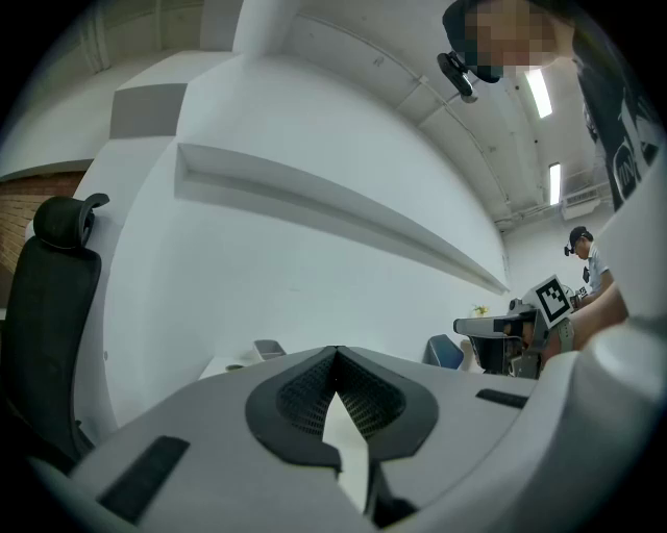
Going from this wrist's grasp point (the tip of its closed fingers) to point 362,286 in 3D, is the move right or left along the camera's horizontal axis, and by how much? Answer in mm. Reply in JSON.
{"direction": "right", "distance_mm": 135}

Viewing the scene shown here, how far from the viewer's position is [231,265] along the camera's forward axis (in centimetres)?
54.4

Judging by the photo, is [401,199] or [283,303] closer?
[283,303]

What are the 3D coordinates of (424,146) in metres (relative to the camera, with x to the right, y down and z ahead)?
(1.034, -1.372, 1.397)

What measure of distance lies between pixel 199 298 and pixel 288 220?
1.592 ft

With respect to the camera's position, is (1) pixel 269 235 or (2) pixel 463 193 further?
(2) pixel 463 193

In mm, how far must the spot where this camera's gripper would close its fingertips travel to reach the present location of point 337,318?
619

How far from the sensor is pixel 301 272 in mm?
667

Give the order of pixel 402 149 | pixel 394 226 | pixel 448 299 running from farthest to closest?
pixel 448 299 → pixel 402 149 → pixel 394 226

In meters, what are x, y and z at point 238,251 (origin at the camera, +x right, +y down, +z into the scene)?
(-0.380, -0.056, 0.564)

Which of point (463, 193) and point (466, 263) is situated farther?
point (463, 193)

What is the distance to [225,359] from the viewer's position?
44.8cm

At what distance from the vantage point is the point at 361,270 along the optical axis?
814 millimetres

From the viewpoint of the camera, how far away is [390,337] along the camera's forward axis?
820 millimetres

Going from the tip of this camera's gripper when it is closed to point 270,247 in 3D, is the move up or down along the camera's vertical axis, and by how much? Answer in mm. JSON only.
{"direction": "up", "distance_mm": 131}

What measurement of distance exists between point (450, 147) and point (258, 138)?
268.6cm

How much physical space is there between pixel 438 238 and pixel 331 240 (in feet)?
2.65

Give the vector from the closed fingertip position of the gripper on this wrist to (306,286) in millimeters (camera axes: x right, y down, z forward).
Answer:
(-126, 38, 555)

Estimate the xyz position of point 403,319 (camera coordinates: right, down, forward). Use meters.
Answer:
(0.427, 0.330, 0.894)

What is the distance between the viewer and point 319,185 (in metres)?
0.66

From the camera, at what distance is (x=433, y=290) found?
1.10m

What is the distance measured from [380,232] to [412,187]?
407mm

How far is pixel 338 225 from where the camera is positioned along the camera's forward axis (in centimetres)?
80.4

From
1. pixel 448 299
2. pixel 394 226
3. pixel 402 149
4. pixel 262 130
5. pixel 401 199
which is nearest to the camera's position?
pixel 262 130

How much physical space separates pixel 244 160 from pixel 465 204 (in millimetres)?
2332

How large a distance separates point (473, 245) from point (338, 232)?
164.4cm

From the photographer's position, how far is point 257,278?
581 millimetres
